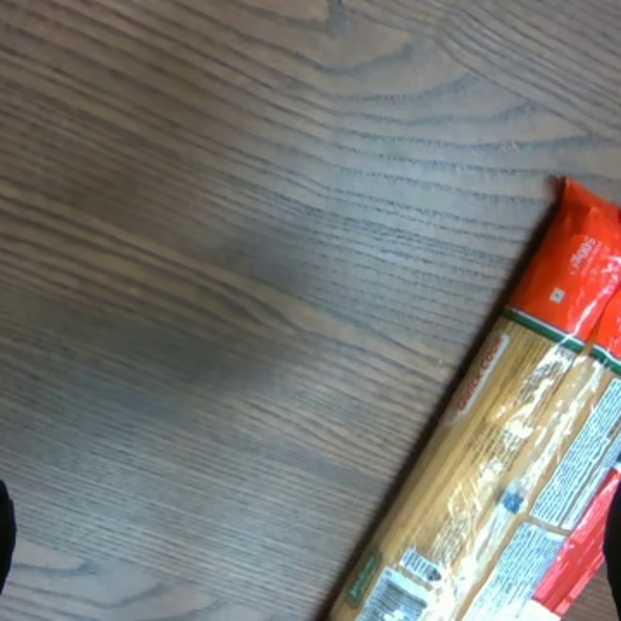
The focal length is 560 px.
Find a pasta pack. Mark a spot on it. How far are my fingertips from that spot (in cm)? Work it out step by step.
Where the fingertips would meet: pixel (295, 510), depth ~ 9.5 cm
Pasta pack: pixel (577, 361), depth ~ 24.8 cm
Ahead = object depth - fingertip depth = 24.8 - 9.5 = 15.3 cm
Right of the fingertips ~ 12.4 cm
Down from the fingertips ~ -1.2 cm
Straight-line distance = sqrt(ahead**2 + right**2 + down**2) = sqrt(15.3**2 + 12.4**2 + (-1.2)**2) = 19.7 cm
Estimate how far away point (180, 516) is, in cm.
28.2
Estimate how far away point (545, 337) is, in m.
0.25
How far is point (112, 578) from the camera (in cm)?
28.5
